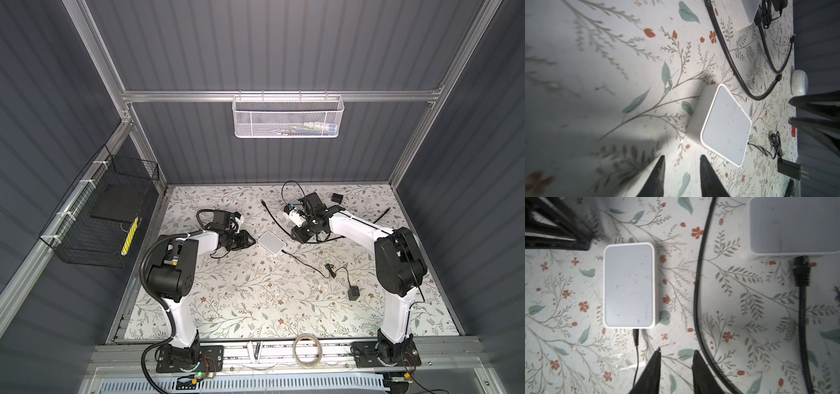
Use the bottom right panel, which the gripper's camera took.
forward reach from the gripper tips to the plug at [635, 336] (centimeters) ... 5
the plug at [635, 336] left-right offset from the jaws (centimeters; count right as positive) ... -5
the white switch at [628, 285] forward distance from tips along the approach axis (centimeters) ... 7
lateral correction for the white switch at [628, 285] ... left
